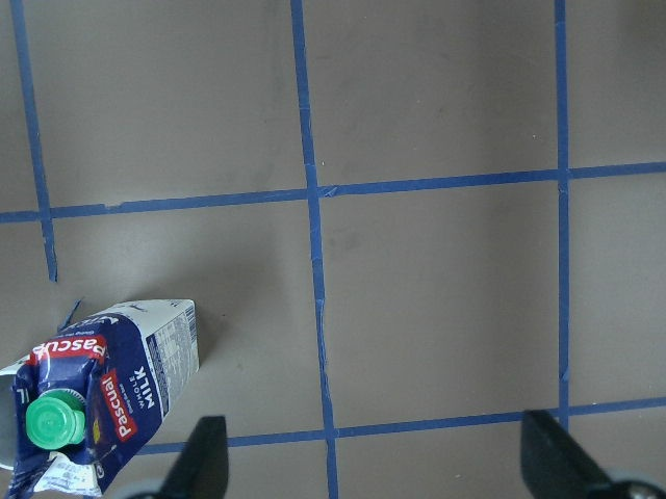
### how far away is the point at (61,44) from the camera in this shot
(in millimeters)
423 mm

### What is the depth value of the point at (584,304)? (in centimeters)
47.4 cm

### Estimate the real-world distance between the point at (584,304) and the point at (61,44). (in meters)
0.541 m

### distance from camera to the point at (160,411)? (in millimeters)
359 mm

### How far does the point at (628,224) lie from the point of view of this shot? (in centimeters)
46.5 cm

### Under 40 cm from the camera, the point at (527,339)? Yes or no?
no

